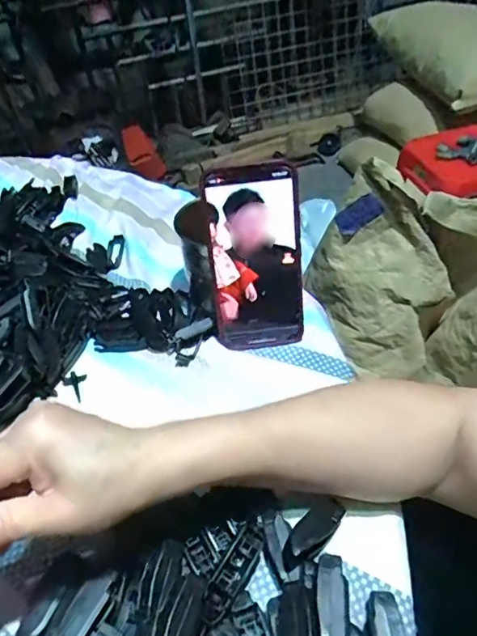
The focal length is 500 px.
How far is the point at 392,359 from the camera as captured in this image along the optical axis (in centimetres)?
111.2

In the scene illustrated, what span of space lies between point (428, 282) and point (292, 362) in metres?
0.696

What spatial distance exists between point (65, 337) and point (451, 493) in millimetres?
333

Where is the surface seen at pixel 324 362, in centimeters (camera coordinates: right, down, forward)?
(7.5, 3.9, 43.7)

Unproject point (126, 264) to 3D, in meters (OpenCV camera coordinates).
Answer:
(-0.124, -0.059, 0.557)

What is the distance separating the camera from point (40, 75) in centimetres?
251.5

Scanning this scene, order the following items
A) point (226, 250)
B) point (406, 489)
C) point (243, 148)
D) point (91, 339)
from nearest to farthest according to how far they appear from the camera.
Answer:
point (406, 489) < point (226, 250) < point (91, 339) < point (243, 148)

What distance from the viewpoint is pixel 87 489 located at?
0.806 feet

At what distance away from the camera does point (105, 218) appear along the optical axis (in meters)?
0.628

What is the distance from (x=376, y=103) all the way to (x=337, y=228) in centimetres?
136.6

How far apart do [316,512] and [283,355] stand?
151mm

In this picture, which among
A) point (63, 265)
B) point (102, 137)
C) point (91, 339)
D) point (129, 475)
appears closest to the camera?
point (129, 475)

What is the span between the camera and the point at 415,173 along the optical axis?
4.718 ft

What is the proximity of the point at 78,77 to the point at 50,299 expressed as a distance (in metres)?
2.552

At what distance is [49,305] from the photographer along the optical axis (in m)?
0.456

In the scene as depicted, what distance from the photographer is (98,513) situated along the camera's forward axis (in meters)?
0.247

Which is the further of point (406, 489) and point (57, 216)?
point (57, 216)

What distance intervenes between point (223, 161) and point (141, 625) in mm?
2538

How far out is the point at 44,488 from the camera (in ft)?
0.814

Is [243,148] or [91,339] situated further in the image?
[243,148]

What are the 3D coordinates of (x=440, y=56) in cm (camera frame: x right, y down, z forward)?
(60.8, -78.8, 151.9)

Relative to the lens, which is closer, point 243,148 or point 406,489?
point 406,489

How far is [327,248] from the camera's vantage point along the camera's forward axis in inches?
42.26
